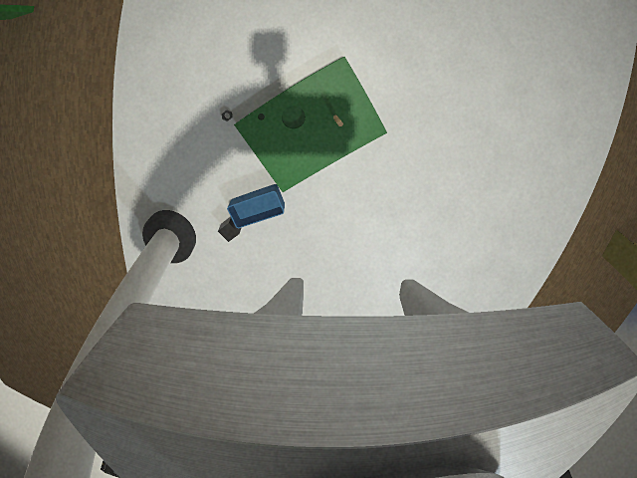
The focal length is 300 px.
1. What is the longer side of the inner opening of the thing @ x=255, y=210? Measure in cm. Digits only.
7.1
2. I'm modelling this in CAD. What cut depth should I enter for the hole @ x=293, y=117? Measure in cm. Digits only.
0.9
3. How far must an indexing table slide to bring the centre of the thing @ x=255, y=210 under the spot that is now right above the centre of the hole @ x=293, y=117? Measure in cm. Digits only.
13.6
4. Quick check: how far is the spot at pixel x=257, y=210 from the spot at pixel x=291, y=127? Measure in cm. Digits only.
13.4
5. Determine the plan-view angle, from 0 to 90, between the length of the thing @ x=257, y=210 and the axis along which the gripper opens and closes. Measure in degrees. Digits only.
19
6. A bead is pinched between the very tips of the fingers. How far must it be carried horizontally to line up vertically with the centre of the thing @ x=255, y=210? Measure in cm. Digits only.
13.3
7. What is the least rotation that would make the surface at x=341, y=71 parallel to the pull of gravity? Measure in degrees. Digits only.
90
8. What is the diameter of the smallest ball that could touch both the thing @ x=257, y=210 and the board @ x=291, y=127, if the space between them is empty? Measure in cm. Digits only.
0.4
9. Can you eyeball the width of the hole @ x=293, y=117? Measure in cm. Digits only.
3.0
